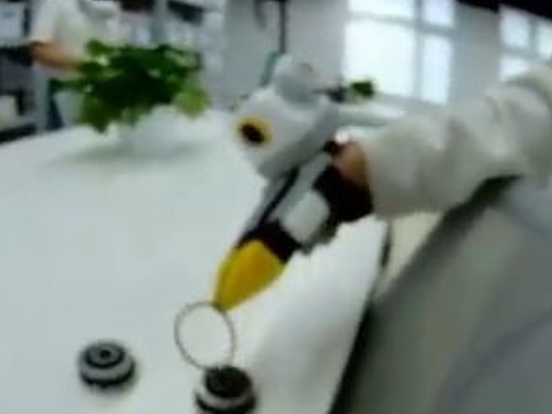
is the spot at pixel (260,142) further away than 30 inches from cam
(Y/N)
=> N
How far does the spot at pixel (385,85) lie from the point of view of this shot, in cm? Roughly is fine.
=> About 476 centimeters
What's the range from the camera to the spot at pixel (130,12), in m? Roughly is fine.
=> About 3.17 meters
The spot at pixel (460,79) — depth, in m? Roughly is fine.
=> About 4.46 meters
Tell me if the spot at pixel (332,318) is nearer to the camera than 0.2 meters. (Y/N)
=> N
